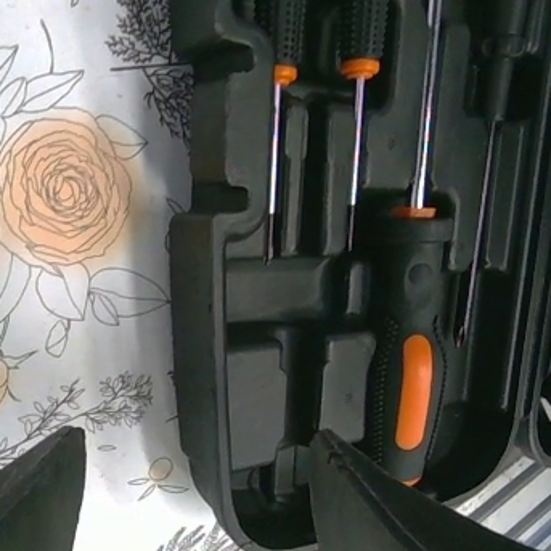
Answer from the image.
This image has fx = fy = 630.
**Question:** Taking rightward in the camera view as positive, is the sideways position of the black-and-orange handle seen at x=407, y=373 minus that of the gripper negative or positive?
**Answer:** Positive.

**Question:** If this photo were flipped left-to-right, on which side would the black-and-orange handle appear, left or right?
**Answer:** Left.

